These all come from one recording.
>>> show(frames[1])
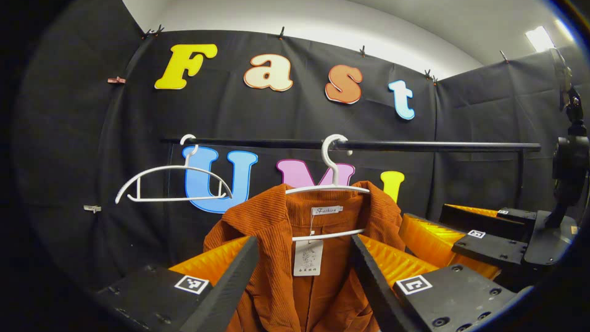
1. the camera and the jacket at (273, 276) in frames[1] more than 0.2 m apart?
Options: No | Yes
Yes
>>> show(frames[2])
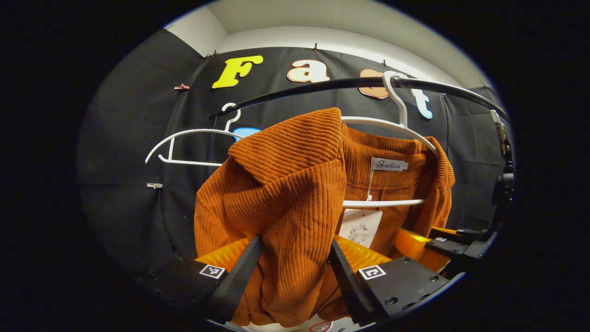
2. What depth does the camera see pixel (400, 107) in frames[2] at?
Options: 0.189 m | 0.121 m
0.121 m
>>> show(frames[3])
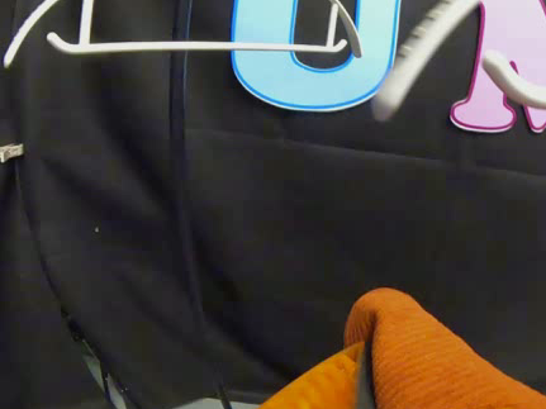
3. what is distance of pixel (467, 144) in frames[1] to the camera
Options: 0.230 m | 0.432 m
0.230 m
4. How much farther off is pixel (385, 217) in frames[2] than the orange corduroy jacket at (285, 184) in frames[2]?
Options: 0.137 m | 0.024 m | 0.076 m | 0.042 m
0.042 m
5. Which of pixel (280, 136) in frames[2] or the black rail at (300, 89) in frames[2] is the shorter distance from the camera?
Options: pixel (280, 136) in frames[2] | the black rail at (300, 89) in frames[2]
pixel (280, 136) in frames[2]
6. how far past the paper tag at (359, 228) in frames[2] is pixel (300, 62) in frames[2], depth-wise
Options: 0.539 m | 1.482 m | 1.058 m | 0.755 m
0.539 m
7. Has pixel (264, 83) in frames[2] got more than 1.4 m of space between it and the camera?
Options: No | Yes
No
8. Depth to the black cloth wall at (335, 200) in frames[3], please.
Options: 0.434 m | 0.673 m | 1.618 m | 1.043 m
0.673 m
